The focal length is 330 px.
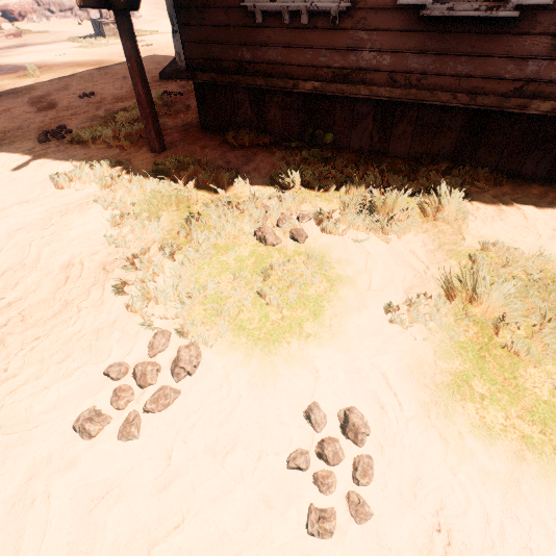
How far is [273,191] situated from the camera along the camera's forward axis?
4127 millimetres

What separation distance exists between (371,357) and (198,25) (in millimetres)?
5160

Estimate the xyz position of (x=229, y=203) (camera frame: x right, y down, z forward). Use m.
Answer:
(-0.55, -0.86, 3.79)

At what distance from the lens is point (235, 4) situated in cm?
426

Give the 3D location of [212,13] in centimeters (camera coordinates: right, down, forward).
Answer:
(-91, -373, 446)

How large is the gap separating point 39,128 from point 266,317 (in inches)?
267

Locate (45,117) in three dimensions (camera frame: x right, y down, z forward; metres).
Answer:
(-4.89, -3.40, 6.92)

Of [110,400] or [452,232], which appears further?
[452,232]

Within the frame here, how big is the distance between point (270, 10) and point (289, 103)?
1.18 meters

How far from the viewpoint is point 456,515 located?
5.51 feet

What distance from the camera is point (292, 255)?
10.4 ft

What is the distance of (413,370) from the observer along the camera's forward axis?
2.27 meters

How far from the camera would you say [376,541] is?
1.64 meters

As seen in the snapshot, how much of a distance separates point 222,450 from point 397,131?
4450 mm

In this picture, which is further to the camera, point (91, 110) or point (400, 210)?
point (91, 110)

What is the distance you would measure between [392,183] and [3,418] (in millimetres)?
4144

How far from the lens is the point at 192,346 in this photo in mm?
2396

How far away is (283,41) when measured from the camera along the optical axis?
4.30m

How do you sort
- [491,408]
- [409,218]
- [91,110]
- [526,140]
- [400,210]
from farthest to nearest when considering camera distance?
1. [91,110]
2. [526,140]
3. [409,218]
4. [400,210]
5. [491,408]

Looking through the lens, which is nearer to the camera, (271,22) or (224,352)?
(224,352)

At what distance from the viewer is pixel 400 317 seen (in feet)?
8.25

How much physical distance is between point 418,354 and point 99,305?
8.26ft

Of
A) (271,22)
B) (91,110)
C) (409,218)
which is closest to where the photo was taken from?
(409,218)
